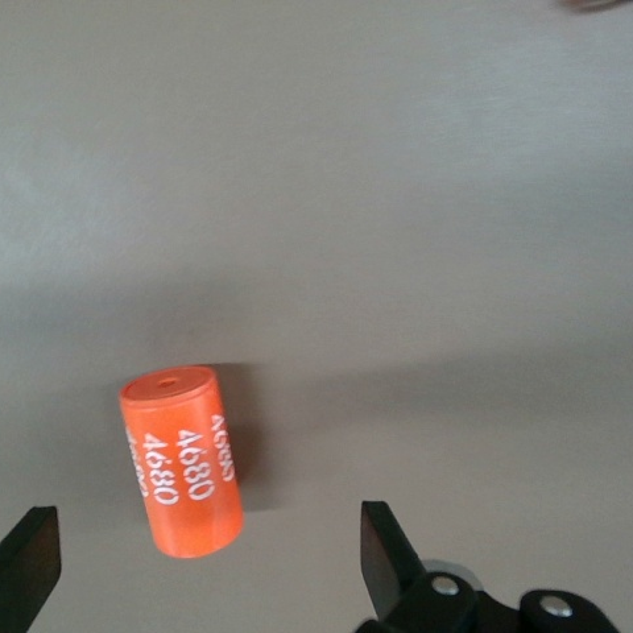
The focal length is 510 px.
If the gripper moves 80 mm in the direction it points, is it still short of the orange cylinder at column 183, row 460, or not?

No.

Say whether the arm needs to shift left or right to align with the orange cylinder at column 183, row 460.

From what I can see, left.

